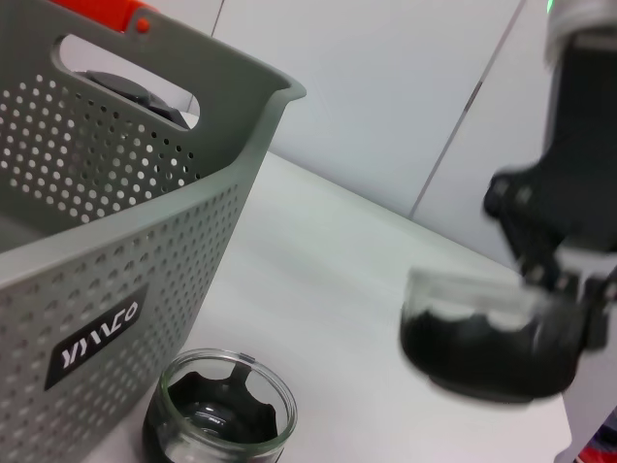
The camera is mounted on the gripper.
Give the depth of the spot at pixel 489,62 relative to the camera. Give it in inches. 29.4 inches.
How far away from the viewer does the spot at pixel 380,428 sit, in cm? 40.7 centimeters.
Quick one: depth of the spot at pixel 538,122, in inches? 29.5 inches.
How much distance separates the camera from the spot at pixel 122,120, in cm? 39.7 centimeters.
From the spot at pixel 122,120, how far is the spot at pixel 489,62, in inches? 20.2 inches.
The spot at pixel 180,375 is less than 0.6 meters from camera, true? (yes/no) Yes.
